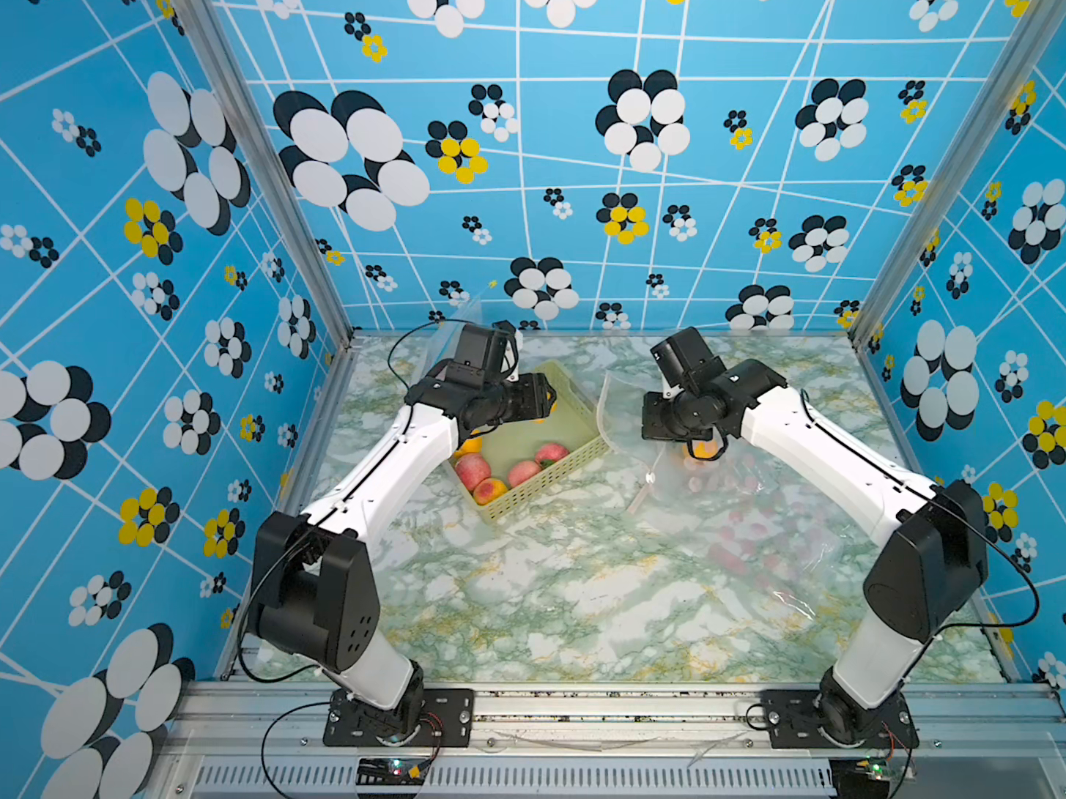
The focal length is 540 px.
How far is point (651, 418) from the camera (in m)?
0.761
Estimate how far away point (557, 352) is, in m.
1.198
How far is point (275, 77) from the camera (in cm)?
84.2
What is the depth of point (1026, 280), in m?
0.823
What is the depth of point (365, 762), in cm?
73.5
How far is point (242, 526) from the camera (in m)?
0.909
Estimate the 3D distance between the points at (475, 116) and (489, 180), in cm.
11.5
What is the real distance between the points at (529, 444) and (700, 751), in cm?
54.2
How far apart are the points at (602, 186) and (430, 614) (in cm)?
79.8
